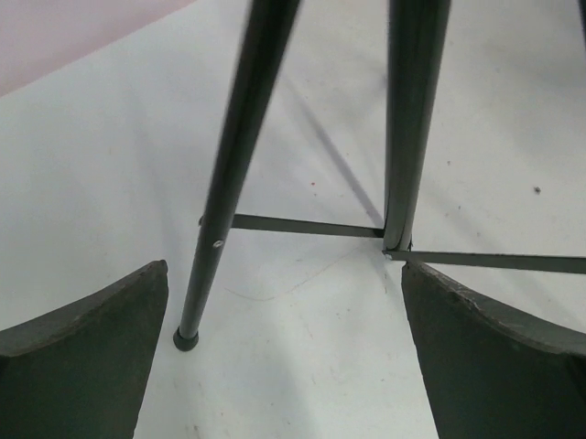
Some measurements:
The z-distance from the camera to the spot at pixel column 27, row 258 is 37.7 cm.
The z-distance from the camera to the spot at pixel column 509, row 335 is 7.9 cm.
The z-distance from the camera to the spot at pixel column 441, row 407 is 11.2 cm.
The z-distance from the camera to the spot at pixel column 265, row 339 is 29.9 cm.
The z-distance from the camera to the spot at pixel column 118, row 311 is 10.4 cm.
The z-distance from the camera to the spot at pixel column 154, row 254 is 35.1 cm.
